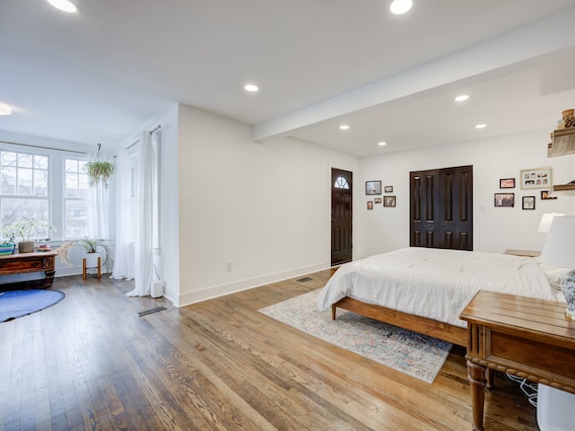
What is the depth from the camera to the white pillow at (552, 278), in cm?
224.1
